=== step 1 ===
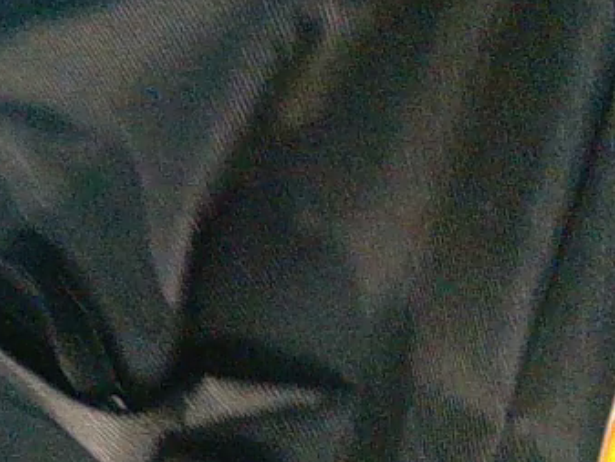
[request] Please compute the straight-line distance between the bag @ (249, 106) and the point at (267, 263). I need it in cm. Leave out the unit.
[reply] 3.9
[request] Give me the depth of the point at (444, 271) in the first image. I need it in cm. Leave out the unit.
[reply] 16.4
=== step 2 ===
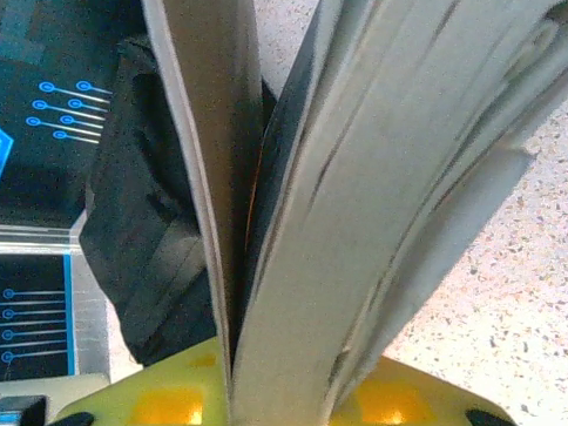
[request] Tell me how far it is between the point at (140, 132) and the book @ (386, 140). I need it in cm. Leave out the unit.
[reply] 33.6
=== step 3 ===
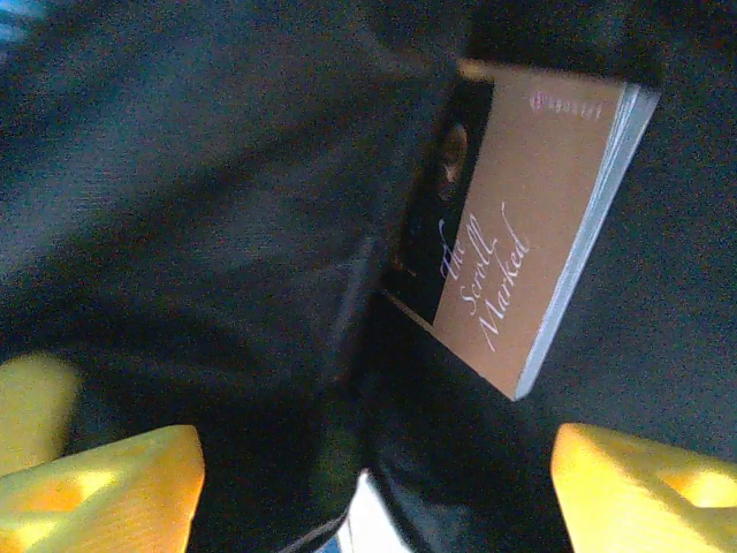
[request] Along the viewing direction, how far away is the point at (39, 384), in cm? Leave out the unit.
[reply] 12.1
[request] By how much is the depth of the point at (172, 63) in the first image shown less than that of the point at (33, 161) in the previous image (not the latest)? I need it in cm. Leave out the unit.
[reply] 52.2
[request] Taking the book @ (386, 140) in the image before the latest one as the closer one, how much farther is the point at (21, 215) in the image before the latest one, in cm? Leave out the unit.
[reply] 76.1
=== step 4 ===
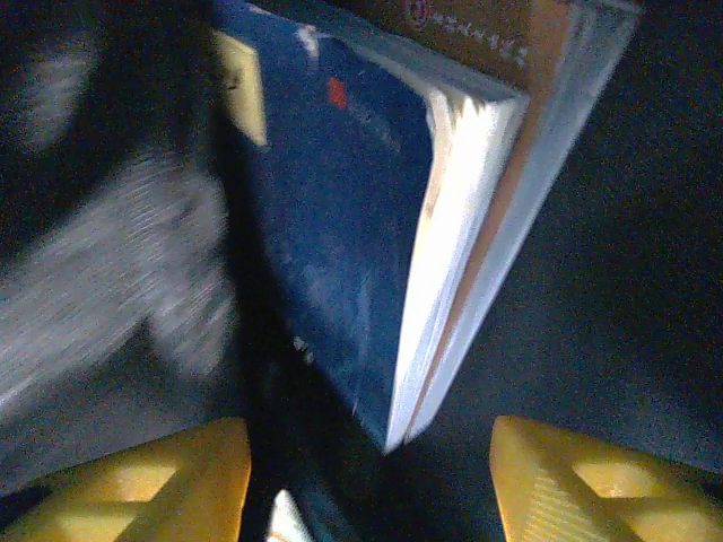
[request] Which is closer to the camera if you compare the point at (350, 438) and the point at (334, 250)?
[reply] point at (334, 250)
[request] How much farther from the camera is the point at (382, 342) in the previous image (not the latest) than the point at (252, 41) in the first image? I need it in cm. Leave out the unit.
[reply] 12.8
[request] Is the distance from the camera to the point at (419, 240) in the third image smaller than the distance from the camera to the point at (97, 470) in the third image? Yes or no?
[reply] No.
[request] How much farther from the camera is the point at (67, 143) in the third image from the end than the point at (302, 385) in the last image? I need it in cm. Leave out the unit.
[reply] 47.1
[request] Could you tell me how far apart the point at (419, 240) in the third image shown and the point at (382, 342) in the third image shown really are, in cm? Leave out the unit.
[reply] 7.1
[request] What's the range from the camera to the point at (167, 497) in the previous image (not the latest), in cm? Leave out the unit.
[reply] 8.0
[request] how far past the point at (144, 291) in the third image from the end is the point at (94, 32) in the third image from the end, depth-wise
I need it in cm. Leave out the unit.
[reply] 10.8
